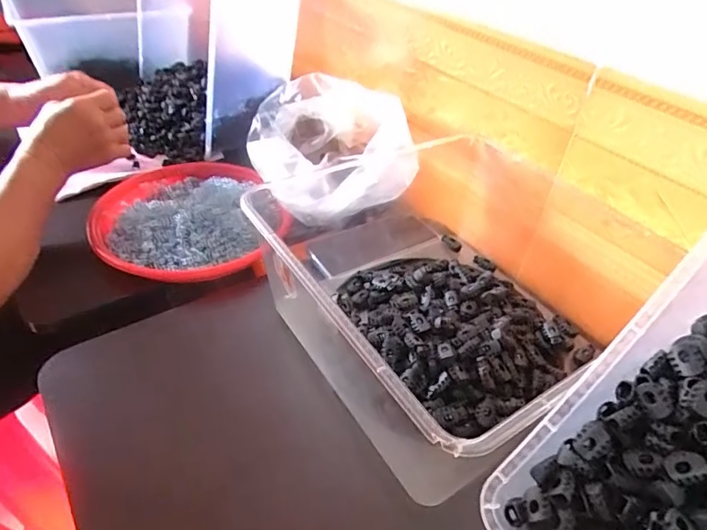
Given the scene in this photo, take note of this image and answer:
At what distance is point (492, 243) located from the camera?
607 millimetres

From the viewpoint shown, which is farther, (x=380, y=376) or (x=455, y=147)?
(x=455, y=147)

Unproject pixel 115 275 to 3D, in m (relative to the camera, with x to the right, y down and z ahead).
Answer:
(-0.274, 0.012, 0.559)

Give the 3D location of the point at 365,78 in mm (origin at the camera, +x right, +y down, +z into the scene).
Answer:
(18, -285, 740)

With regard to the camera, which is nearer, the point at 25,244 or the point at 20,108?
the point at 25,244

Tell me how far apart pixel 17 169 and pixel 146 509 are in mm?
404

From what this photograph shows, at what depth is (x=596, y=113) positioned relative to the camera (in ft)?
1.507

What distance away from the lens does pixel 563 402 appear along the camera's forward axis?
0.955 ft

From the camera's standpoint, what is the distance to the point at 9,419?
0.805m

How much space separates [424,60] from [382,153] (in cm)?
17.6

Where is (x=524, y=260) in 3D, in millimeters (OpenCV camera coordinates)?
(200, -6, 565)

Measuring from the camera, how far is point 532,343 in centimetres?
48.4

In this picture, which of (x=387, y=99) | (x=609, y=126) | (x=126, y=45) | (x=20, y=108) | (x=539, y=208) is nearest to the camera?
(x=609, y=126)

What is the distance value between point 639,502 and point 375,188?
1.332 feet

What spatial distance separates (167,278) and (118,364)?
0.102 metres

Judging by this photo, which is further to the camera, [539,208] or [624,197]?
[539,208]

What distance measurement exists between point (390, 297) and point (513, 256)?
16.9cm

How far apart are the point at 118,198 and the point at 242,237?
19.2 centimetres

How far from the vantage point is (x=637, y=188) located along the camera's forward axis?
43.8 centimetres

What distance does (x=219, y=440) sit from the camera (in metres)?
0.552

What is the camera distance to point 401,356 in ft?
1.460

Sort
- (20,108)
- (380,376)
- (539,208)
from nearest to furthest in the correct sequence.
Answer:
(380,376) < (539,208) < (20,108)

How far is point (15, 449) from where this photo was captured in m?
0.828
